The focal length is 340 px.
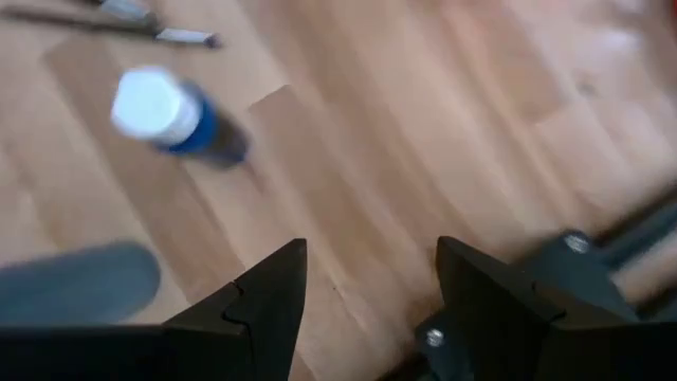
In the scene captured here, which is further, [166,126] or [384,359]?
[384,359]

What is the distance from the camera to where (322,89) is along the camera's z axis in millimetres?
235

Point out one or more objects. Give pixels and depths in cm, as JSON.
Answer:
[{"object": "small dark-blue bottle", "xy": [168, 111], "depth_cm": 13.0}]

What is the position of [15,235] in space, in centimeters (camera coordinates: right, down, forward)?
(-21.9, 2.8, 22.5)

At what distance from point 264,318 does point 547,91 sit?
255 millimetres

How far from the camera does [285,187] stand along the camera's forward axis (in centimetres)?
23.2

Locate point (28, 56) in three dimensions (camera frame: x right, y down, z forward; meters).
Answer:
(-0.214, -0.091, 0.228)

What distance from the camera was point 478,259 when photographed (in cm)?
8.6

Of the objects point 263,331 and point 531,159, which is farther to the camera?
point 531,159

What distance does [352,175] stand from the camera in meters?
0.234

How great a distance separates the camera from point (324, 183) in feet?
0.763

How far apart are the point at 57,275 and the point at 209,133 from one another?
0.458 feet

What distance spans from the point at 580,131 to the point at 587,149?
0.045 feet

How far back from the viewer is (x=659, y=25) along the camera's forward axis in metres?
0.245

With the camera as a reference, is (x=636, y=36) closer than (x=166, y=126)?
No

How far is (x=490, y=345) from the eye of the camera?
0.075 metres

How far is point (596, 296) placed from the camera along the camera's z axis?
0.208m

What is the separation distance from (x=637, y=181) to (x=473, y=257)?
0.766 ft
